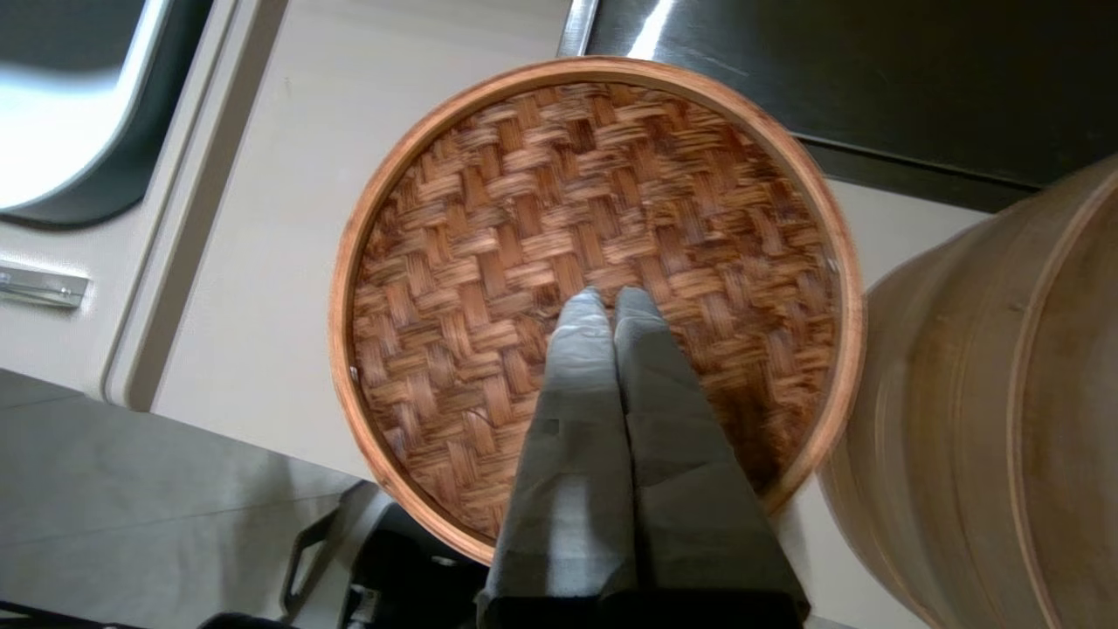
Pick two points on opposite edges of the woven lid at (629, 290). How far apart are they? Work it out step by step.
True size ≈ 27.1 cm
Endpoints: (332, 346), (851, 250)
Size in pixels = sqrt((851 - 332)^2 + (346 - 250)^2) = 528 px
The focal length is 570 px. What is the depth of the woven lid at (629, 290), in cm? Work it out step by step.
Depth = focal length * true size / size in pixels = 570 * 27.1 / 528 = 29.3 cm
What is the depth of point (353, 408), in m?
0.29
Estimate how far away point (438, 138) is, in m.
0.32
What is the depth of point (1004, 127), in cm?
34.9
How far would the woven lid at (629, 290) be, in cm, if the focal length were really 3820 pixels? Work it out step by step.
Depth = focal length * true size / size in pixels = 3820 * 27.1 / 528 = 196.1 cm
